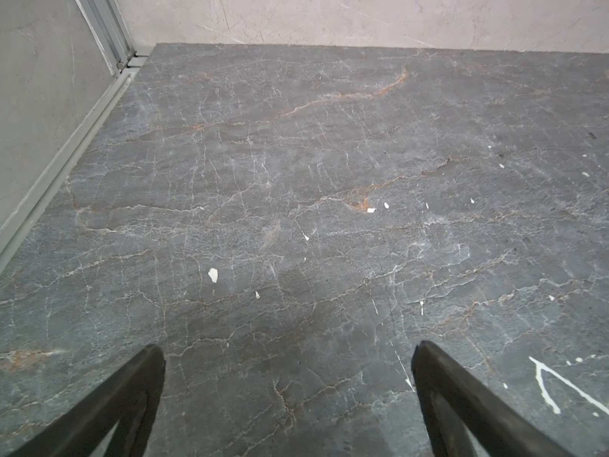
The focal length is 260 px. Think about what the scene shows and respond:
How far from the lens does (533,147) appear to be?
261mm

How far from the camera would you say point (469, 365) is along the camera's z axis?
0.158 m

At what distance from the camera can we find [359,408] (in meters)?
0.143

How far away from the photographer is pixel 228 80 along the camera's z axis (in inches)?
11.79

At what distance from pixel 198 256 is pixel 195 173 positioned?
0.079 meters

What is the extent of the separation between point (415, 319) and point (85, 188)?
10.77 inches

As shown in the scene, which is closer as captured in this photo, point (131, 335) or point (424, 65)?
point (131, 335)

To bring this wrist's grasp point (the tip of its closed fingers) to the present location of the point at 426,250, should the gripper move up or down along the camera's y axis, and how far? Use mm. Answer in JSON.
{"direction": "up", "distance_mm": 32}

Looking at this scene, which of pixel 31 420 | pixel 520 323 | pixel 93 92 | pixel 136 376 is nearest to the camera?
pixel 136 376

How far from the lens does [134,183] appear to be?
0.213 m

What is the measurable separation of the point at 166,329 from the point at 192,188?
108 mm

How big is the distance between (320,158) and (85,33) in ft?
1.178

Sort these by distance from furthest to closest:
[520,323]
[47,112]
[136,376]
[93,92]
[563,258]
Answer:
[93,92] > [47,112] > [563,258] > [520,323] > [136,376]

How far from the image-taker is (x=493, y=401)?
71 mm

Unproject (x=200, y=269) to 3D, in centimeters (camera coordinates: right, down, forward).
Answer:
(-7.3, 2.6, 17.7)

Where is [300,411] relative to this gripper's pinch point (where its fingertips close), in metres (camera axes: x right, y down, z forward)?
(0.004, 0.044, 0.045)

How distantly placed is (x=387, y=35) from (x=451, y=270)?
332 mm

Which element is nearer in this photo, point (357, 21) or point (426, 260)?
point (426, 260)

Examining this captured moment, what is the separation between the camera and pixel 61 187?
20.6cm

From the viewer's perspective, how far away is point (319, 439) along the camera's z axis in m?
0.135

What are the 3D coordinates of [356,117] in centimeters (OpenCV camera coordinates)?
(5.4, -11.1, 27.3)

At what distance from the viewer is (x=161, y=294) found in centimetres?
16.7

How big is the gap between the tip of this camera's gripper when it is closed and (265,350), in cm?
6.4

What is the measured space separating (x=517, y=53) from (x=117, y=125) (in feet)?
1.695

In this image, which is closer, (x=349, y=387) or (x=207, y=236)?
(x=349, y=387)

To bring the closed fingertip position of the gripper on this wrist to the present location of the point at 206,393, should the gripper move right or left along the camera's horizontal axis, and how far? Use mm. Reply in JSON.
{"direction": "left", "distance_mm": 48}

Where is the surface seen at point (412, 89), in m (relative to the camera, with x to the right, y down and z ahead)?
(0.127, -0.155, 0.306)
